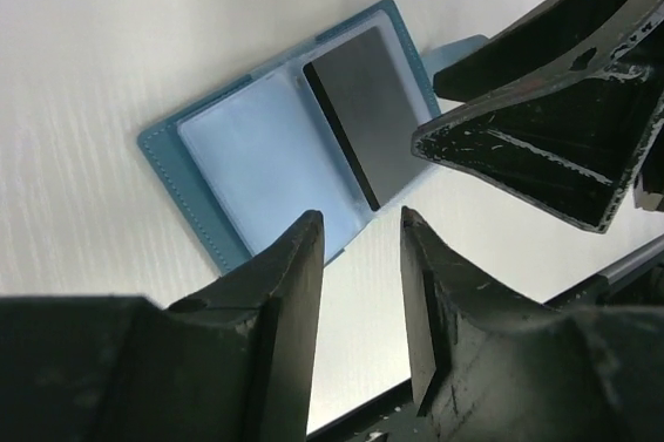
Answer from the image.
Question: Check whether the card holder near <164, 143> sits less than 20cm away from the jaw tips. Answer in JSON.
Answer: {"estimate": true}

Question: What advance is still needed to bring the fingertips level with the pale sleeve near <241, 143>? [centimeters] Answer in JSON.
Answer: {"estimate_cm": 5.5}

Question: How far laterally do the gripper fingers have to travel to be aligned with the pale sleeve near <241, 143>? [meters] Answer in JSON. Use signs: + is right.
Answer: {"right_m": -0.053}

